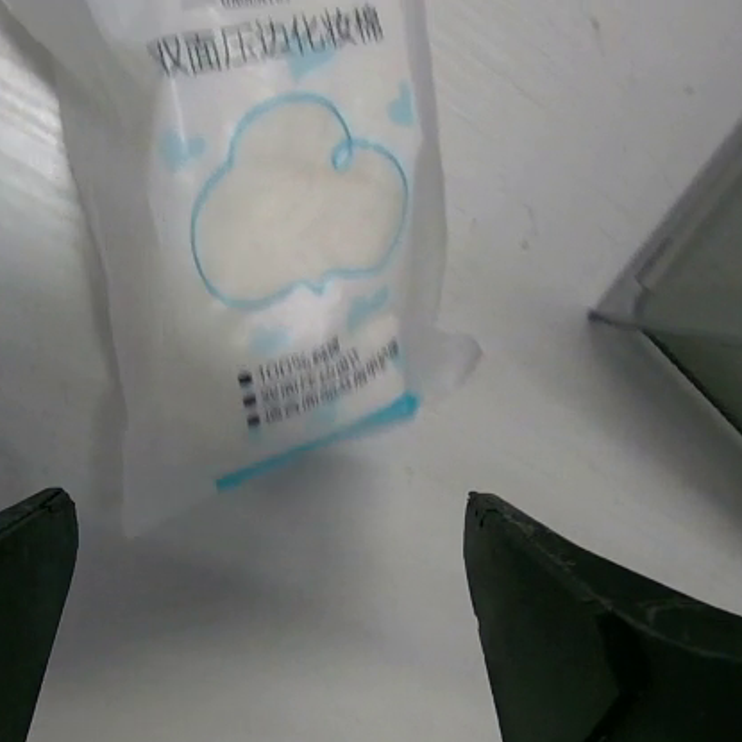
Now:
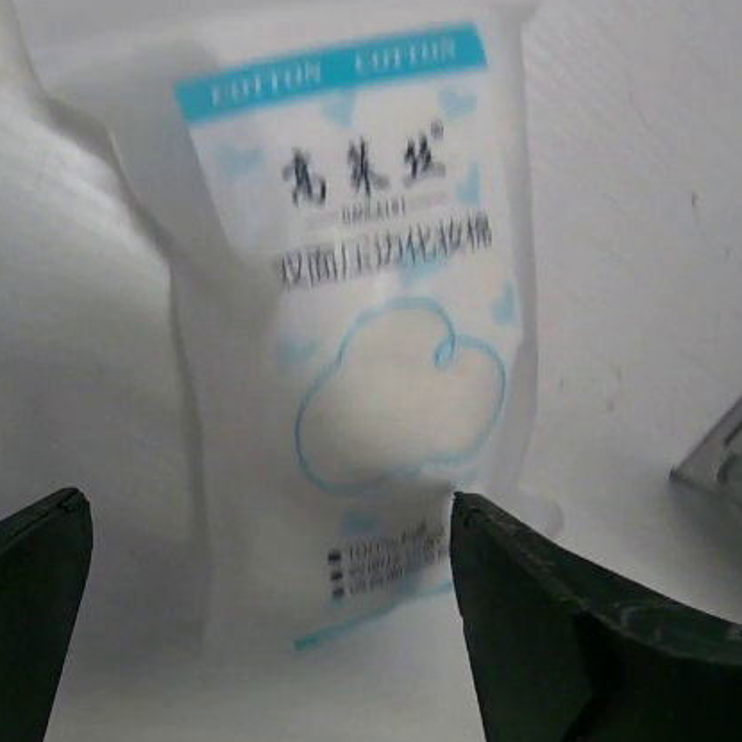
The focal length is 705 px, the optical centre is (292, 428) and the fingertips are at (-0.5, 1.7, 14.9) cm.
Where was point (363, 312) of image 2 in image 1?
[251, 106]
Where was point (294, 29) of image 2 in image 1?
out of view
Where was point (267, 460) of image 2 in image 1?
[163, 274]
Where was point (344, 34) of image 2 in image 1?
out of view
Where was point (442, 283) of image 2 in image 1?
[333, 78]
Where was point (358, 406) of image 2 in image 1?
[255, 212]
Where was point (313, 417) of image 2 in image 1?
[208, 224]
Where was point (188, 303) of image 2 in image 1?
[74, 127]
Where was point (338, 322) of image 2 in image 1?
[226, 117]
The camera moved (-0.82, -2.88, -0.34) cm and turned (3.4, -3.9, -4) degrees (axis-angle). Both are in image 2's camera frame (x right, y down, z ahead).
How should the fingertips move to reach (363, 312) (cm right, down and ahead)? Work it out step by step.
Same point in image 1: (251, 106)
Lens distortion: small
Corrected for the turn = (251, 106) rotated by (-3.4, 3.9, 4) degrees = (320, 155)
Shift in y = 155 − 312 = -157 px
Pixels from centre = 155 − 428 = -273 px
Depth = (focal length × move down − pixels from centre × move ahead) / shift = (705 × (-2.88) − (-273) × (-0.34)) / (-157) = (-2030.4 − 92.82) / (-157) = -2123.22 / (-157) = 13.5 cm
Right of the camera = (x − centre x) × depth / focal length = (363 − 292) × 13.5 / 705 = 1.4 cm
Down from the camera = (y − centre y) × depth / focal length = (312 − 428) × 13.5 / 705 = -2.2 cm
From the fingertips = (right, down, depth) − fingertips = (1.4, -2.2, 13.5) − (-0.5, 1.7, 14.9) = (1.9, -3.9, -1.4) cm
Between the fingers? no
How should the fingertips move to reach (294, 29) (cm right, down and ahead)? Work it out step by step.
Same point in image 1: out of view, so can't triangulate
Estimated depth ≈ 13.2 cm
Right of the camera = (x − centre x) × depth / focal length = (294 − 292) × 13.2 / 705 = 0.0 cm
Down from the camera = (y − centre y) × depth / focal length = (29 − 428) × 13.2 / 705 = -7.5 cm
From the fingertips = (right, down, depth) − fingertips = (0.0, -7.5, 13.2) − (-0.5, 1.7, 14.9) = (0.5, -9.2, -1.7) cm
Between the fingers? no
